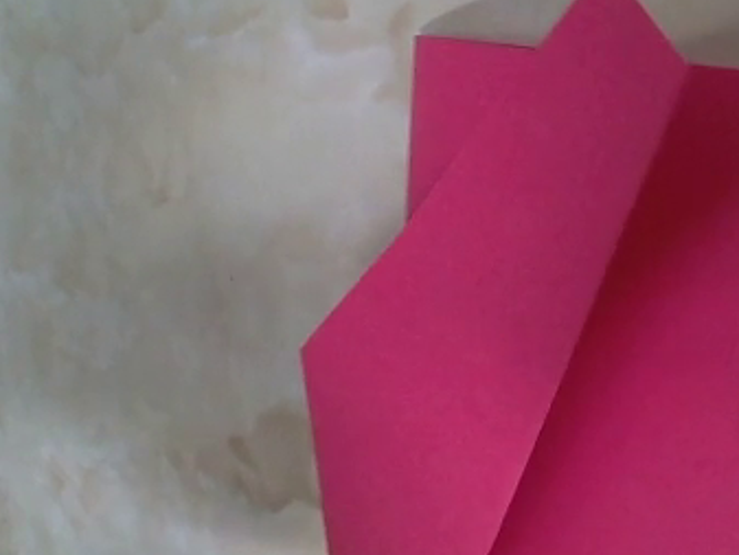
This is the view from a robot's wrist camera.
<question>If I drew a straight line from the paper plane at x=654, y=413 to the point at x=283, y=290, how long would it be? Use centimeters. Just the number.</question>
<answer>9.7</answer>
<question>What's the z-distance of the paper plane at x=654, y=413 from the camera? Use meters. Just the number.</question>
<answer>0.130</answer>
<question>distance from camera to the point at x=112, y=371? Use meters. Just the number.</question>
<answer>0.275</answer>
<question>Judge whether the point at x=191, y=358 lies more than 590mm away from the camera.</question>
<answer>No</answer>
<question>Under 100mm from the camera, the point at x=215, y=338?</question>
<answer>No</answer>
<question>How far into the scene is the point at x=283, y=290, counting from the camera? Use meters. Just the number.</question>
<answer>0.201</answer>
